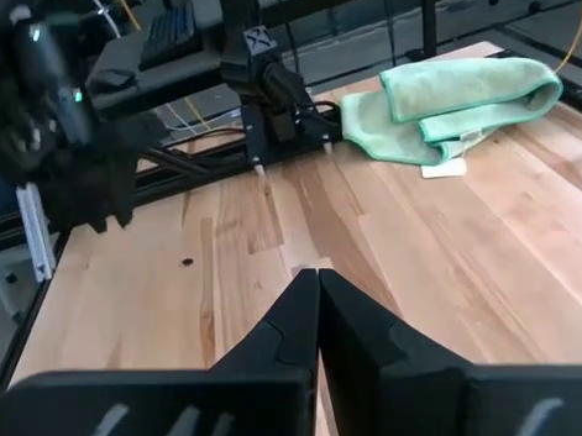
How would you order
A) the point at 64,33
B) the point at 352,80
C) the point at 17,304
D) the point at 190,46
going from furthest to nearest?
1. the point at 352,80
2. the point at 17,304
3. the point at 190,46
4. the point at 64,33

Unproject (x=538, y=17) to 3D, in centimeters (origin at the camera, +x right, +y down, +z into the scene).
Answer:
(168.8, -137.0, 276.4)

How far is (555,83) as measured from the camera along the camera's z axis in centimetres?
48.7

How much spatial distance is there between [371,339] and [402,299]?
320 millimetres

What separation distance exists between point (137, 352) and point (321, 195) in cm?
27.9

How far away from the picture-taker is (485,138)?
0.518 meters

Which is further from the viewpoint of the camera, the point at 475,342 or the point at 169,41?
the point at 169,41

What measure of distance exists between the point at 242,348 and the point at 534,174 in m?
0.480

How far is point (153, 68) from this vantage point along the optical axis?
36.09 inches

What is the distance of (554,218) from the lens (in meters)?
0.398

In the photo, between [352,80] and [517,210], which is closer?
[517,210]

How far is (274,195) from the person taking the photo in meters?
0.539

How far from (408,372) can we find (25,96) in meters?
0.384

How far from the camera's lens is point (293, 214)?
0.500m

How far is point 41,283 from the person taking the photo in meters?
0.516

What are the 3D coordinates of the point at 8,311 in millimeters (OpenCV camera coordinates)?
(-1250, 415, 1715)

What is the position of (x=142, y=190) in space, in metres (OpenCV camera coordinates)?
(-0.225, -0.041, 0.600)

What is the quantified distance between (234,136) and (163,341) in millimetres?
385

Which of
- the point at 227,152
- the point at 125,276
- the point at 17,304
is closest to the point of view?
the point at 125,276

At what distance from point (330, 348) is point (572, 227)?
0.394m

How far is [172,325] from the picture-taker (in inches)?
16.17

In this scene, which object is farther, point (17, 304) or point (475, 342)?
point (17, 304)

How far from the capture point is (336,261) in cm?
42.4
